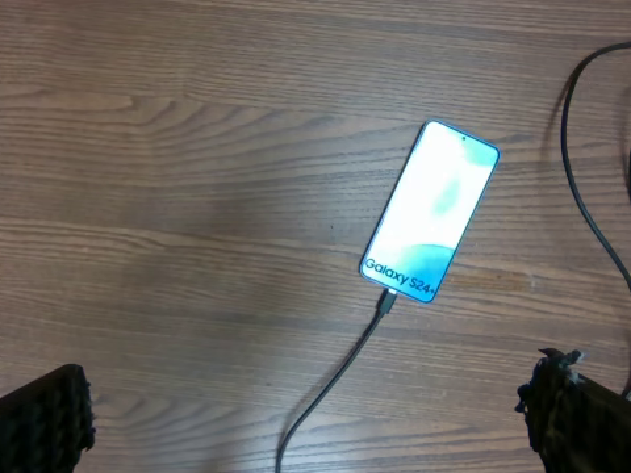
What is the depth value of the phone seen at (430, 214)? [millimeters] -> 397
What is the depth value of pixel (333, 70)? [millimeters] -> 395
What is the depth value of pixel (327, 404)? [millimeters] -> 411
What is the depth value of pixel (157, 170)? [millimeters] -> 391
